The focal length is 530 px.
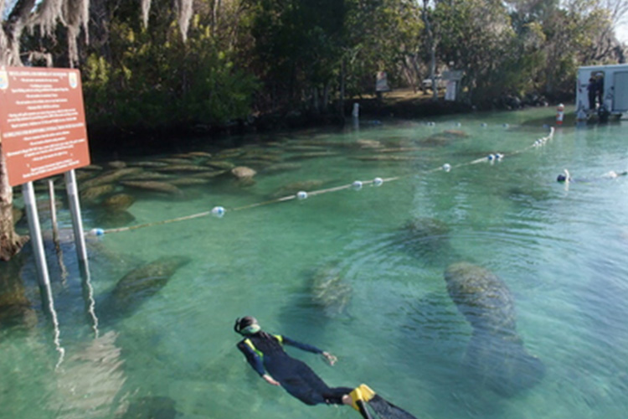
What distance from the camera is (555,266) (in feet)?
23.8

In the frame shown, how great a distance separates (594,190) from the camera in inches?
452

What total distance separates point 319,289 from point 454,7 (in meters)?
24.5

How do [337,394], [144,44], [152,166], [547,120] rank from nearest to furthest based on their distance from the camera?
[337,394] < [152,166] < [144,44] < [547,120]

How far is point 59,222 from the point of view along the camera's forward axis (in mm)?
10453

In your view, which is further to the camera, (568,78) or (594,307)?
(568,78)

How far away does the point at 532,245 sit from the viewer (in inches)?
319

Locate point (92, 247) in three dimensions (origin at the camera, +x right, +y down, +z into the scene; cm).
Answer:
(-360, 62, 858)

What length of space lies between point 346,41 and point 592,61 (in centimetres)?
2222

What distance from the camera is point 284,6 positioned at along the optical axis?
25.5 meters

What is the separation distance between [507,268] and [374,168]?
801cm

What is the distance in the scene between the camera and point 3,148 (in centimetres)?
574

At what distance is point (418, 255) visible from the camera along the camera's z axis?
25.7 feet

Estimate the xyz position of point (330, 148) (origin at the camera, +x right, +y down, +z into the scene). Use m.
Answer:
(0.58, -2.16, 18.80)

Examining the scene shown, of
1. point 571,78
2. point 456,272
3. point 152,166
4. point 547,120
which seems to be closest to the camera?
point 456,272

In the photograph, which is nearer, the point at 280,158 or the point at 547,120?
the point at 280,158

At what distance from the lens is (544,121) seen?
25344 mm

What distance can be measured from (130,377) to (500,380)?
11.2 feet

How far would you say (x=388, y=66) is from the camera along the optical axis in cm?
2767

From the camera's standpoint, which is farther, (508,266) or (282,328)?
(508,266)

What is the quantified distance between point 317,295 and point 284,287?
568mm

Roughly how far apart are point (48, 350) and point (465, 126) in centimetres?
2218

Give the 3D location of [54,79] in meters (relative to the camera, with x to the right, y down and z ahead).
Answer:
(-3.09, -1.55, 6.28)
